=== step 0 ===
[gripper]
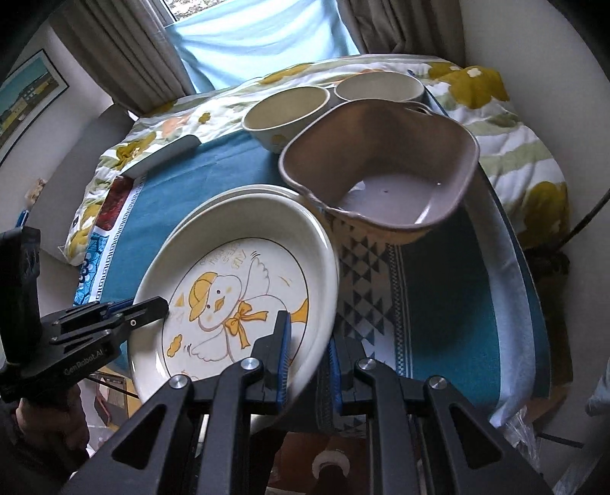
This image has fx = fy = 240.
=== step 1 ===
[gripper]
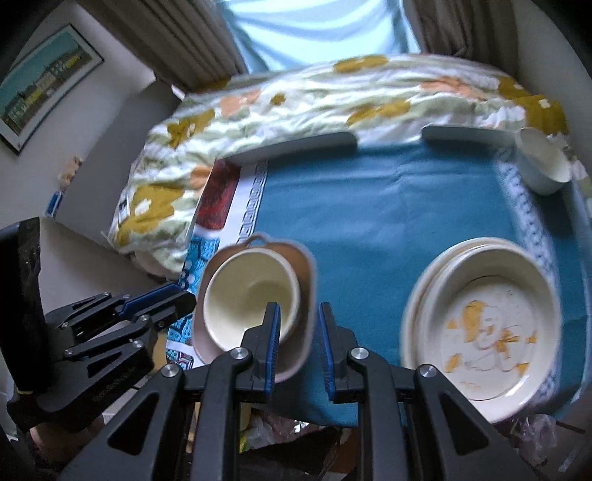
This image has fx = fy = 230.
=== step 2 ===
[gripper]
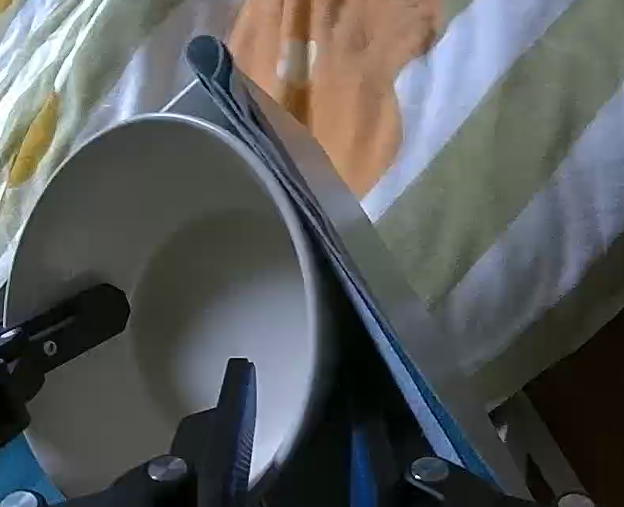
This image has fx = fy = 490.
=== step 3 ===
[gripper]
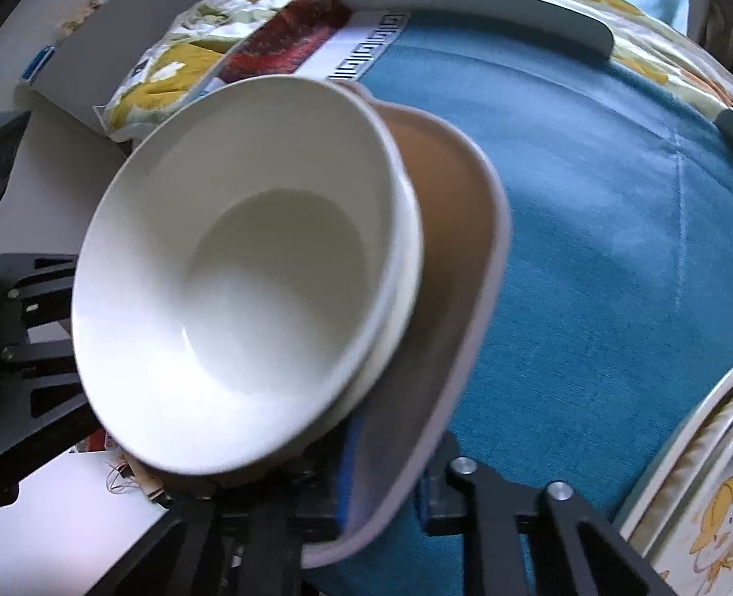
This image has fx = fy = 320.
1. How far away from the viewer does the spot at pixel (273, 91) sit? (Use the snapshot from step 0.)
Approx. 80.3 cm.
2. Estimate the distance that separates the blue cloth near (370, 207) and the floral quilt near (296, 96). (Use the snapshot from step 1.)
Approx. 76.3 cm.
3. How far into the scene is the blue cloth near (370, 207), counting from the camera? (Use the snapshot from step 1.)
Approx. 28.4 cm.
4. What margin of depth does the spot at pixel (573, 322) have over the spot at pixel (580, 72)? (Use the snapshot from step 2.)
Approx. 4.9 cm.
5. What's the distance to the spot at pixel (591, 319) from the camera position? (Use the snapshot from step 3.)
Approx. 10.4 cm.
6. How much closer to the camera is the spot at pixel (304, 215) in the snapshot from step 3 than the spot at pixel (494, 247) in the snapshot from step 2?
19.3 cm.
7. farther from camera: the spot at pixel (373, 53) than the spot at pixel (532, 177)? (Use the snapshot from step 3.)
Yes.
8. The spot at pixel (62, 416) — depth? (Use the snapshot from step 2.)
Approx. 13.9 cm.
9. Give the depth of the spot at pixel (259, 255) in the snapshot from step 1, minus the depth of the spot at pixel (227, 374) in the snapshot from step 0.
15.6 cm.
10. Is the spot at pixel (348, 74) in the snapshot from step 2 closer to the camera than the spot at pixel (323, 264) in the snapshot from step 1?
No.
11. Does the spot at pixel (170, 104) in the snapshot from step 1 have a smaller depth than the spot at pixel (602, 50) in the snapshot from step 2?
No.
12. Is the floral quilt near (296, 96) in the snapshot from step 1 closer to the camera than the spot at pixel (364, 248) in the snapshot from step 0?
No.
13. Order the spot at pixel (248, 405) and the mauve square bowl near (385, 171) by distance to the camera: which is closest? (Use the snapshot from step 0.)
The spot at pixel (248, 405).
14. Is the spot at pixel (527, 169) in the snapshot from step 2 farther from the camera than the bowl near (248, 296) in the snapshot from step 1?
Yes.
